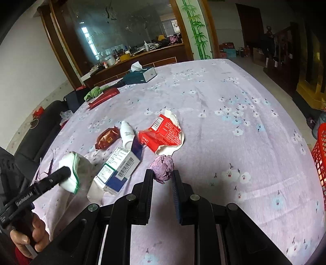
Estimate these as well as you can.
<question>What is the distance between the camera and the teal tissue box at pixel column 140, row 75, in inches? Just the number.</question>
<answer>19.6</answer>
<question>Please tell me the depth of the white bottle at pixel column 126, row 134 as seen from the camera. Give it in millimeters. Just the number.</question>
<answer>244</answer>
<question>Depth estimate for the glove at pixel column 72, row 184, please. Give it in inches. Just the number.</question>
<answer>5.9</answer>
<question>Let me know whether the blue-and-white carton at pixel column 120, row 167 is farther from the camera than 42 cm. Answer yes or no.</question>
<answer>No.</answer>
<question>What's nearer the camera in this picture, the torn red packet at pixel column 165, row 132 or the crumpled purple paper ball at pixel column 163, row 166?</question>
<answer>crumpled purple paper ball</answer>
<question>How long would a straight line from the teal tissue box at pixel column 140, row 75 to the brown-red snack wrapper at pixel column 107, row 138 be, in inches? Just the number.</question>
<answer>14.4</answer>
